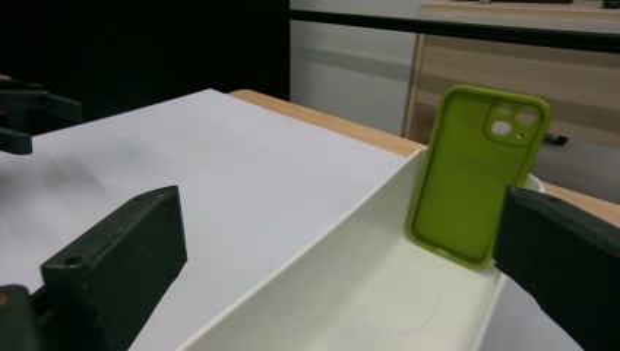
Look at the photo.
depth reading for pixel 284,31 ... 168.7 cm
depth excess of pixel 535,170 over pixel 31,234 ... 125.9 cm
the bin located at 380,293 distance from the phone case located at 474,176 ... 12.5 cm
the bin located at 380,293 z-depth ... 26.4 cm
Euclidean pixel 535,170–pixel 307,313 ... 179.1 cm
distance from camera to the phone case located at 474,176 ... 26.5 cm
